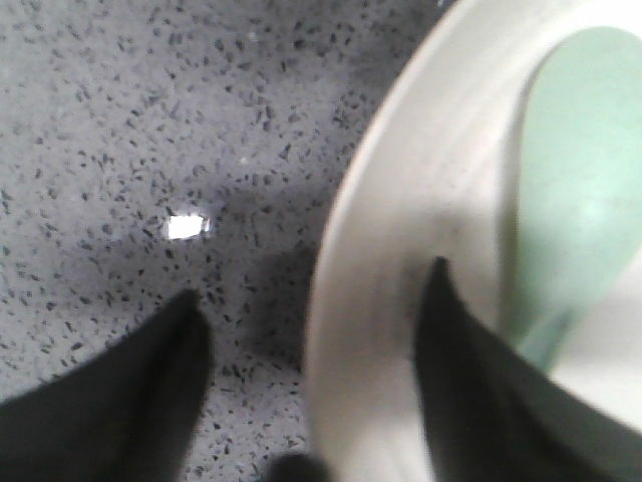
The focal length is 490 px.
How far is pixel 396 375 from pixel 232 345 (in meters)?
0.04

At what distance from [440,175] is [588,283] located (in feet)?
0.15

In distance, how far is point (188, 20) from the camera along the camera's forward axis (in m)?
0.12

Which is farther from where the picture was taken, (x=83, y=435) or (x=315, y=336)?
(x=315, y=336)

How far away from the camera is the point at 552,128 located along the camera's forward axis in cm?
11.6

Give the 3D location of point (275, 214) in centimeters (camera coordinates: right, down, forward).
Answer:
(-1.2, -0.1, 13.0)

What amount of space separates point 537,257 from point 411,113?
2.03 inches

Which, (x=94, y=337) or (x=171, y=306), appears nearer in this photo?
(x=171, y=306)

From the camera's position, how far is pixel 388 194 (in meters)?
0.11

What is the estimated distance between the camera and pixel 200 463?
0.465 ft

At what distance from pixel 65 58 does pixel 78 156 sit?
24 mm

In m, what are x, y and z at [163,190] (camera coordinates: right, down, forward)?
(-0.042, -0.007, 0.130)

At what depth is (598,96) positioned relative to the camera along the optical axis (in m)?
0.11

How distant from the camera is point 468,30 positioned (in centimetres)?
9.7

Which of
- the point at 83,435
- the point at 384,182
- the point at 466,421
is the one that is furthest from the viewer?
the point at 384,182

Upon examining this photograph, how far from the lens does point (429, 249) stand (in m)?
0.13

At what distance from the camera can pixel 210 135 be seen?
5.01 inches

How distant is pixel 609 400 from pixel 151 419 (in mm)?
117

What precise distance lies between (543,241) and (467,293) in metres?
0.02

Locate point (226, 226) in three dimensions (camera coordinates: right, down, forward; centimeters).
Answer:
(-2.5, 0.2, 13.1)

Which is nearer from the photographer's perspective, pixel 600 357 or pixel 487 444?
pixel 487 444

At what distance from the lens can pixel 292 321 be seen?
5.27 inches

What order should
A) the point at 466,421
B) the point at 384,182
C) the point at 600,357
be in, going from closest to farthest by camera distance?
the point at 466,421
the point at 384,182
the point at 600,357
